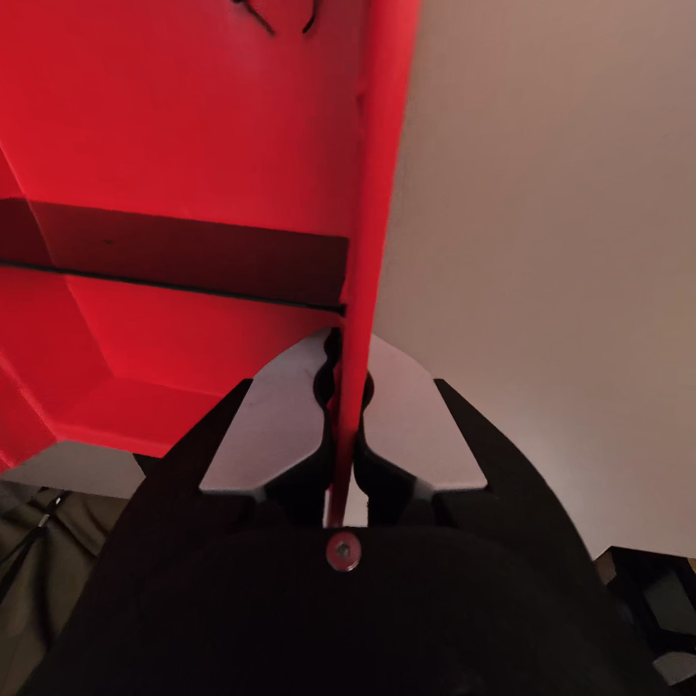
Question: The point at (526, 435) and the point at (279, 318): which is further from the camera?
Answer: The point at (526, 435).

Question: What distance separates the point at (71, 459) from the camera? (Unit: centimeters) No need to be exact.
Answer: 33cm.

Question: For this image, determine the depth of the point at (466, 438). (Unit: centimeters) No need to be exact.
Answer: 8cm.

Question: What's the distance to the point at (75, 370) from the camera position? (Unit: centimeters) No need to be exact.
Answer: 20cm.

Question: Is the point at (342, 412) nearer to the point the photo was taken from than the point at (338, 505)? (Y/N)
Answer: Y.

